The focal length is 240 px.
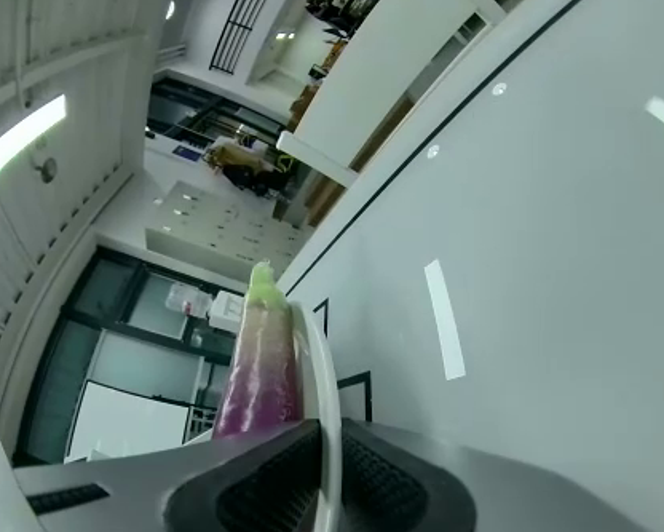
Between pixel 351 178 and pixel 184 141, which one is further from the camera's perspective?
pixel 184 141

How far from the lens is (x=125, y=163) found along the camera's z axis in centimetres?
256.2

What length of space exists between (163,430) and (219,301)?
4.168 feet

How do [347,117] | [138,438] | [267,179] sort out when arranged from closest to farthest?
[347,117] → [138,438] → [267,179]

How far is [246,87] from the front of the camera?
424.2cm

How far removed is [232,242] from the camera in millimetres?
2605

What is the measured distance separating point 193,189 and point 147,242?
845 millimetres

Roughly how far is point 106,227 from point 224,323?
192.1cm

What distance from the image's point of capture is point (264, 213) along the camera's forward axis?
3.47 m

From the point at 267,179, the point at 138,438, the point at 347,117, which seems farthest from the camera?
the point at 267,179

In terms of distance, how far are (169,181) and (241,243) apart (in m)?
1.61

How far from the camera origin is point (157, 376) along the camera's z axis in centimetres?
213.1

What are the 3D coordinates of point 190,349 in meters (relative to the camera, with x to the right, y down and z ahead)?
(-1.663, 0.934, 2.450)

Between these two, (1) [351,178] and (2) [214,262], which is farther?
(2) [214,262]

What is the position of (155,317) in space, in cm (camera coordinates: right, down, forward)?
(-208.6, 54.4, 240.6)

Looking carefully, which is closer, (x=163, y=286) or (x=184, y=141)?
(x=163, y=286)

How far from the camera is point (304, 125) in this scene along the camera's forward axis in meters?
0.36

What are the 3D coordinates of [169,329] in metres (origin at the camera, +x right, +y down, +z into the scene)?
(-1.910, 0.701, 2.428)

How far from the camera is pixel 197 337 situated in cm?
256.0

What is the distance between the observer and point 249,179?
11.147ft

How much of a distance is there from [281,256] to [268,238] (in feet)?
0.91

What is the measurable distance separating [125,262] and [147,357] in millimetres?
1236

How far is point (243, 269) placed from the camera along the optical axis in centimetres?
264.4
